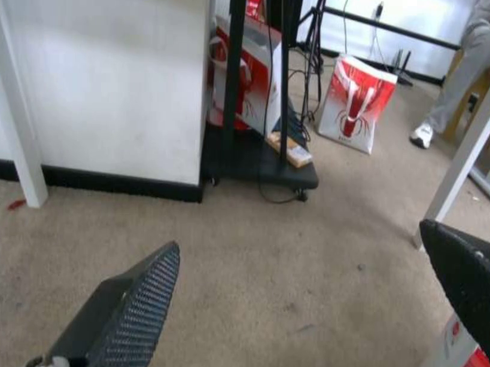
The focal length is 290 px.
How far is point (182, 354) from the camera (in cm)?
61.5
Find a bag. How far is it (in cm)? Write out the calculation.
Location: (360, 91)
Edge pixels: (327, 92), (380, 112)
Apparent size = sqrt((380 - 327)^2 + (112 - 92)^2) = 57 px
True size: about 27.0 cm
Distance = focal length * true size / apparent size = 290 * 27.0 / 57 = 137.4 cm
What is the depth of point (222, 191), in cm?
101.9
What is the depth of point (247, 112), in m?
1.099
